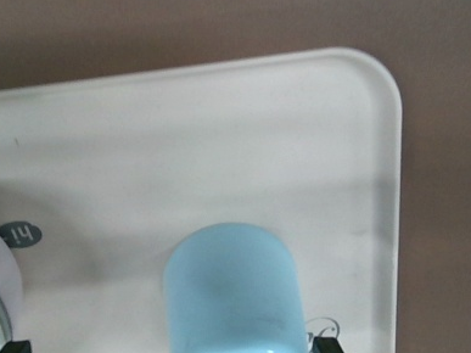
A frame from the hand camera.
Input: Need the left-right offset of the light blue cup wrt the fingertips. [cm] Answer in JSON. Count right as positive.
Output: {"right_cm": 2.3}
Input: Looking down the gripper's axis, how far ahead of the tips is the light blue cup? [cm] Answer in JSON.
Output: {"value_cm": 1.9}
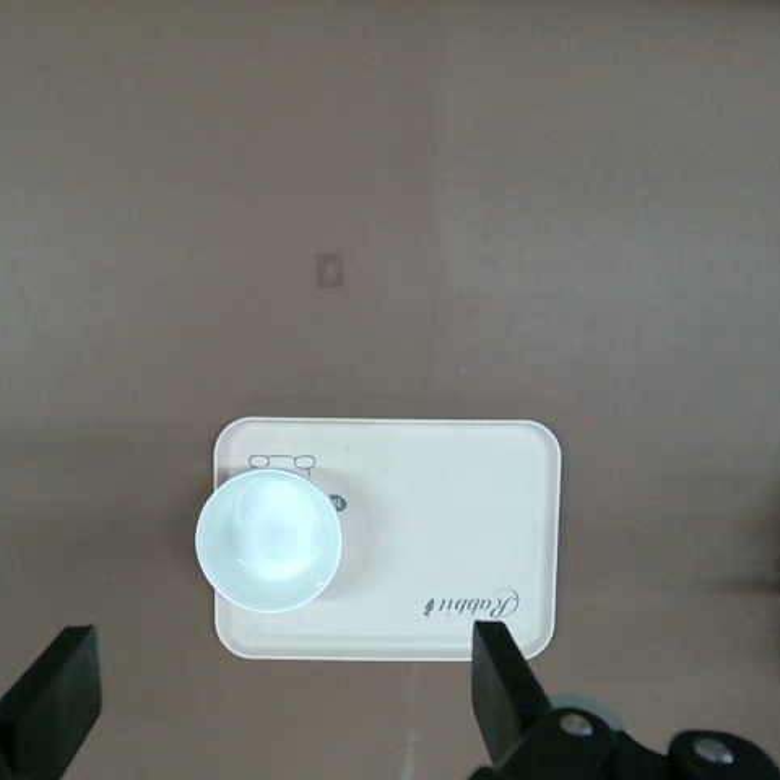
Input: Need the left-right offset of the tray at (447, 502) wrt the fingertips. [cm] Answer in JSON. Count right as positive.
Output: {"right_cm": 11.6}
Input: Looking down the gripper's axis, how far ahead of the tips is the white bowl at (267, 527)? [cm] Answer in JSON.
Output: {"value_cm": 38.1}
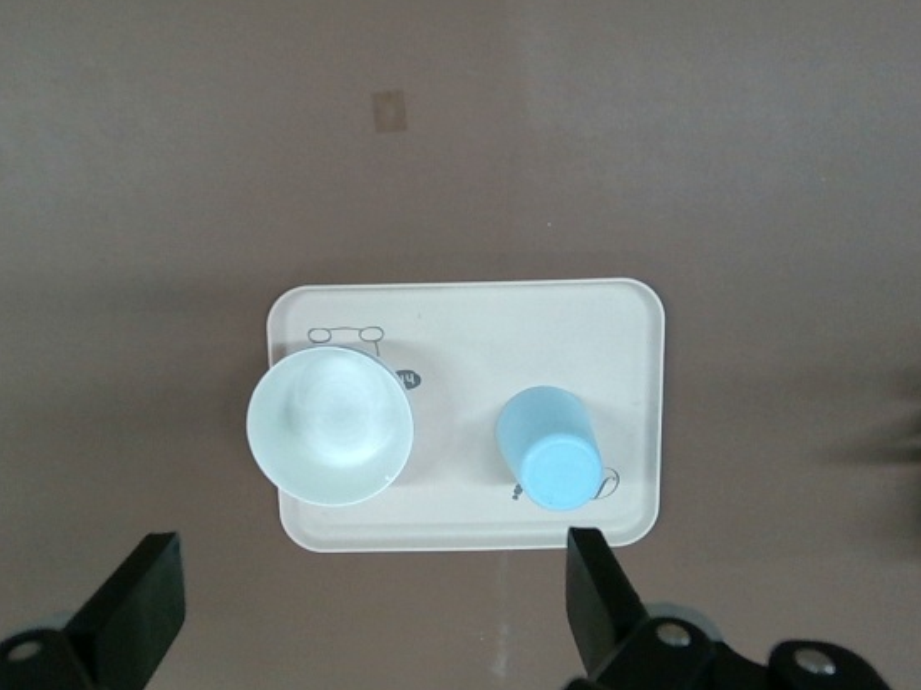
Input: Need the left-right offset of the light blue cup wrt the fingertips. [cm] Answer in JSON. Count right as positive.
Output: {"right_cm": 9.4}
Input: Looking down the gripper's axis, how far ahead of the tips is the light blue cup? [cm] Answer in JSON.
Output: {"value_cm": 26.6}
